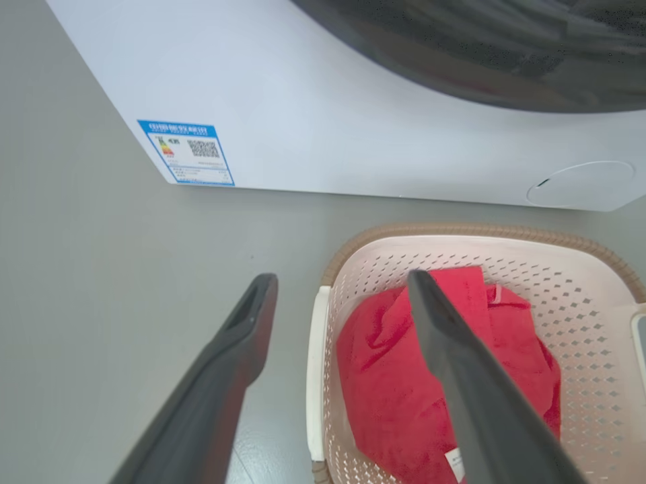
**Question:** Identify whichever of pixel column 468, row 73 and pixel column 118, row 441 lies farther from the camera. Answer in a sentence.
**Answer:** Of pixel column 468, row 73 and pixel column 118, row 441, the camera is farther from pixel column 118, row 441.

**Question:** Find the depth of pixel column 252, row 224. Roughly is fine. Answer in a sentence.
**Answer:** The camera sees pixel column 252, row 224 at a depth of 411 mm.

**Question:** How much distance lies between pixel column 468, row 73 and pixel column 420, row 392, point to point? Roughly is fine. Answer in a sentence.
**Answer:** Measured in 3D, the distance from pixel column 468, row 73 to pixel column 420, row 392 is 254 mm.

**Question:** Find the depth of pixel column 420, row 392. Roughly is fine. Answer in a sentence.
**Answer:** Measured from the camera, pixel column 420, row 392 is 286 mm away.

